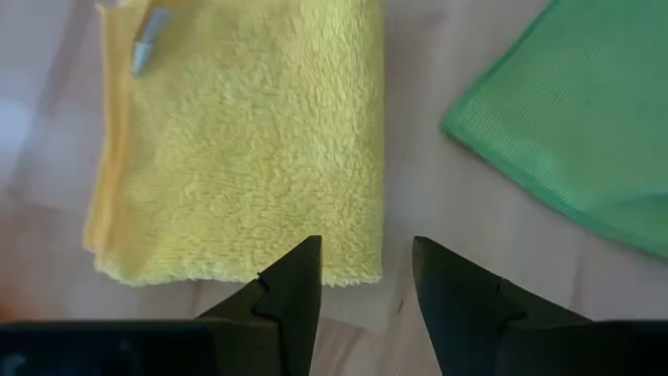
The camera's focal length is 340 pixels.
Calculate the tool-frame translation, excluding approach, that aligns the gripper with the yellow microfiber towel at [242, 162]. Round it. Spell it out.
left six centimetres and up one centimetre
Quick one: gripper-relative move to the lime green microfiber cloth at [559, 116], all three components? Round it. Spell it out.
right ten centimetres, up three centimetres and forward eight centimetres
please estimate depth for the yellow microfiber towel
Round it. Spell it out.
seventeen centimetres
